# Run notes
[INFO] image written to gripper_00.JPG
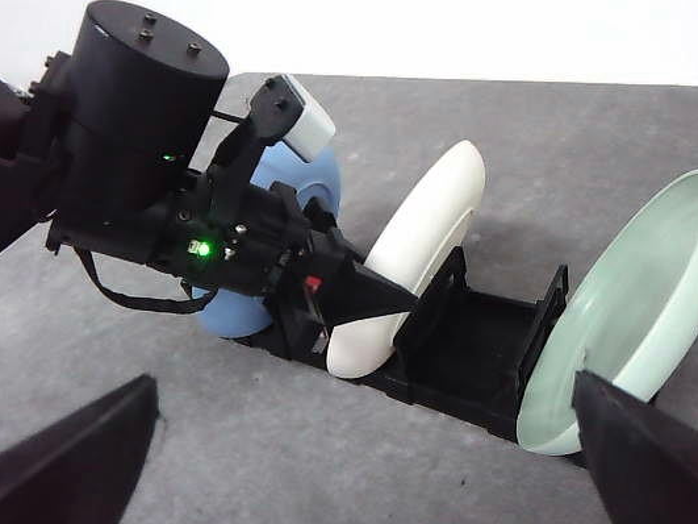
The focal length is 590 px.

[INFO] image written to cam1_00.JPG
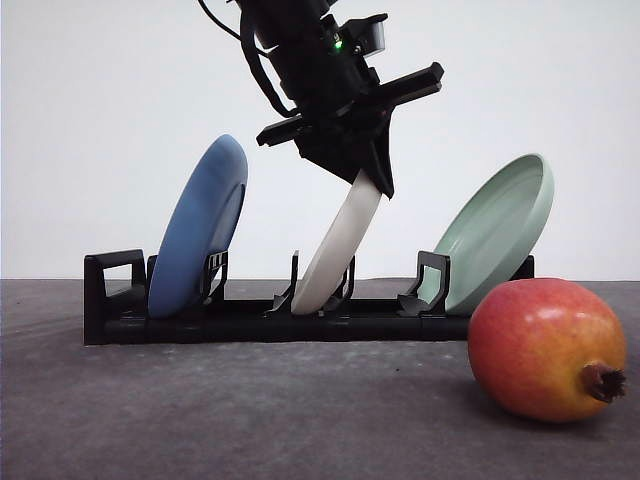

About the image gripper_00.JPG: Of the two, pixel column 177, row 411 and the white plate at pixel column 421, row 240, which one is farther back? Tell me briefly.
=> Pixel column 177, row 411 is deeper.
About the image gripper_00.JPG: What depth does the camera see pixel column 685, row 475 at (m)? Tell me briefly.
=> I'd say 0.083 m.
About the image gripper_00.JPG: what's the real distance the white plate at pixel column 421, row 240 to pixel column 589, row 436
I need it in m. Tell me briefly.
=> roughly 0.242 m
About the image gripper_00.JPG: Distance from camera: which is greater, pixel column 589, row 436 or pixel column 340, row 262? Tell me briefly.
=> That's pixel column 340, row 262.
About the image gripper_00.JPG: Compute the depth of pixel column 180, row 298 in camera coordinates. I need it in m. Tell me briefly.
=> Close to 0.670 m.
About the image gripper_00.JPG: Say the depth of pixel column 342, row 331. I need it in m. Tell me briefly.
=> Its depth is about 0.393 m.
